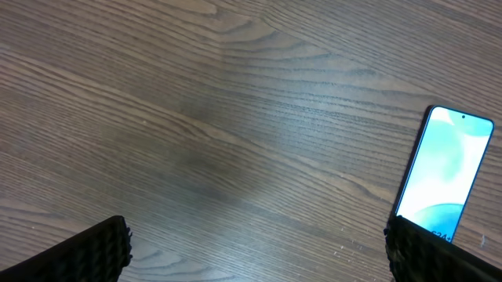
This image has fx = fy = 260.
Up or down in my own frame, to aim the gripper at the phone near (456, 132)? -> down
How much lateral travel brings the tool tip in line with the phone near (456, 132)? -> 22.9 cm to the right
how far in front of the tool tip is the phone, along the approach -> approximately 18.8 cm
